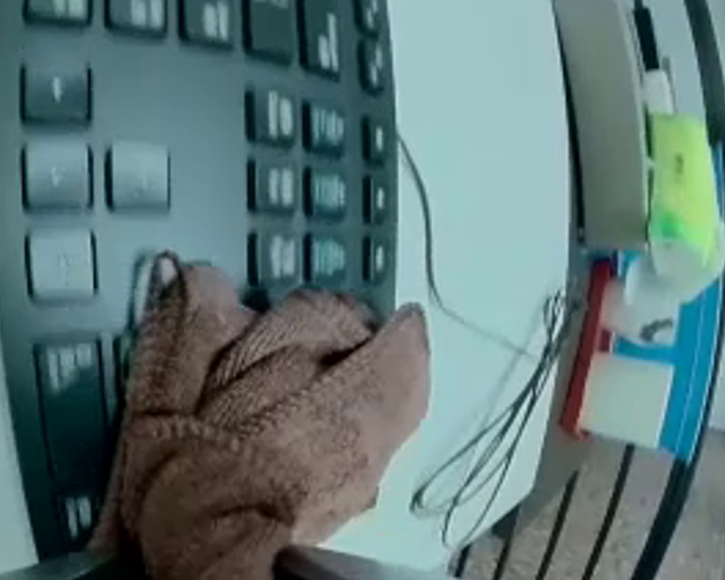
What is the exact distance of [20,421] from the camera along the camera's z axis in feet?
0.219

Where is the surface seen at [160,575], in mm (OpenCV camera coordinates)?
(-44, 70, 77)

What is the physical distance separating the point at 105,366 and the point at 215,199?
51 millimetres

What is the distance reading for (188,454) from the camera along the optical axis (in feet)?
0.302

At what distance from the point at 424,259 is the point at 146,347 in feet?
0.462

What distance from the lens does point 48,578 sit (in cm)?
5.6

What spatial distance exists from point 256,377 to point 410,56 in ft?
0.549

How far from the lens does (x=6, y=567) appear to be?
0.230ft

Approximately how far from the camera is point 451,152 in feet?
0.729

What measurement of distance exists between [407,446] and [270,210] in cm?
15.1

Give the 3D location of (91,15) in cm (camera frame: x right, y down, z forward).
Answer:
(-5.6, -6.8, 7.5)

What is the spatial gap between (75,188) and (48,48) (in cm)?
3.4

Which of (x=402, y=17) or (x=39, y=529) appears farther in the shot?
(x=402, y=17)

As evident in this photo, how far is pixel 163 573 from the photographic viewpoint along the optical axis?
3.06 inches

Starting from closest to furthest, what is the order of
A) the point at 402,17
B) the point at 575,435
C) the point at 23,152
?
the point at 23,152 < the point at 402,17 < the point at 575,435

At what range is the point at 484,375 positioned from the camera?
27.3 cm

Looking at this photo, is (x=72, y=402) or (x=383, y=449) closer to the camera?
(x=72, y=402)

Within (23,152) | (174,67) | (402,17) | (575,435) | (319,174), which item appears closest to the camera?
(23,152)

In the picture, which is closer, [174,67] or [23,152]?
[23,152]

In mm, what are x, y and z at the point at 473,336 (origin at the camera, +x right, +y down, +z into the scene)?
(66, 26, 254)

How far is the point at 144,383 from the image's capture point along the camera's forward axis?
9.7 cm

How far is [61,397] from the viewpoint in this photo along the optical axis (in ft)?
0.242

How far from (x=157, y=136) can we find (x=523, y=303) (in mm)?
279
